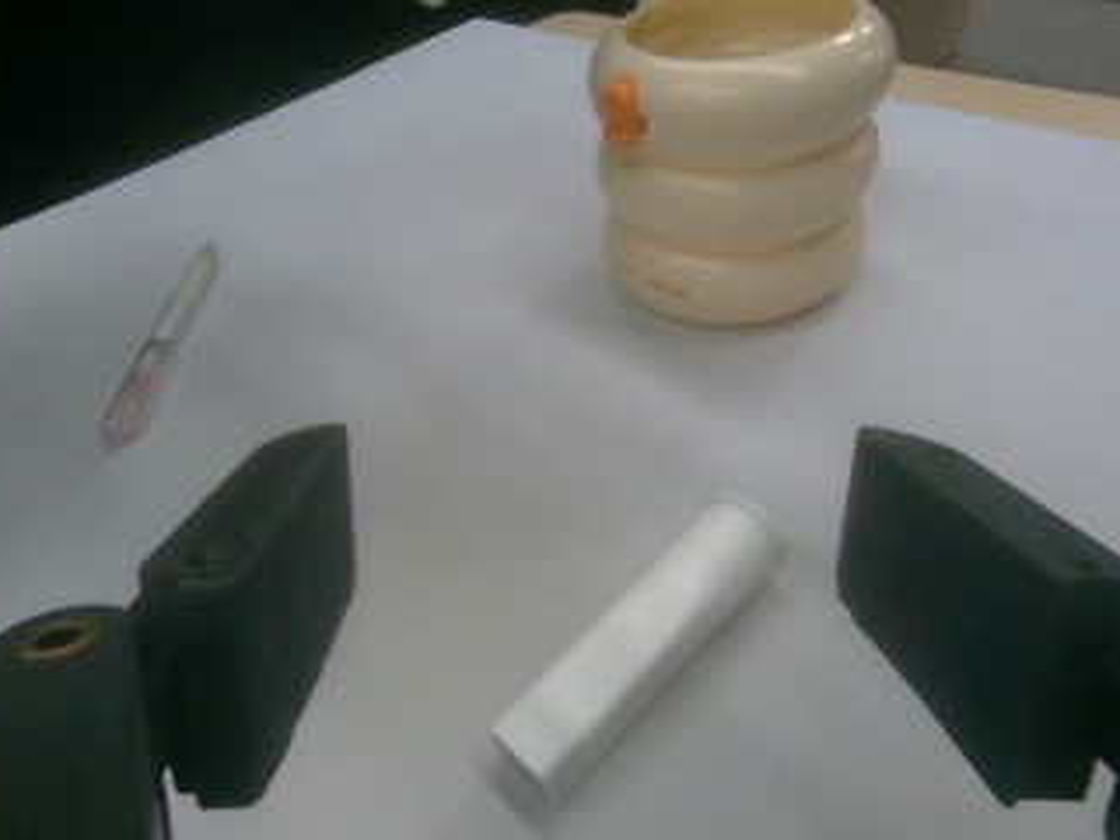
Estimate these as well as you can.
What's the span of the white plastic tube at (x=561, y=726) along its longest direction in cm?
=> About 8.7cm.
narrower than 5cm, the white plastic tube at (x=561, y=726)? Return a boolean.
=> True
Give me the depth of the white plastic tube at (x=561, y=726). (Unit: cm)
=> About 17.3cm.
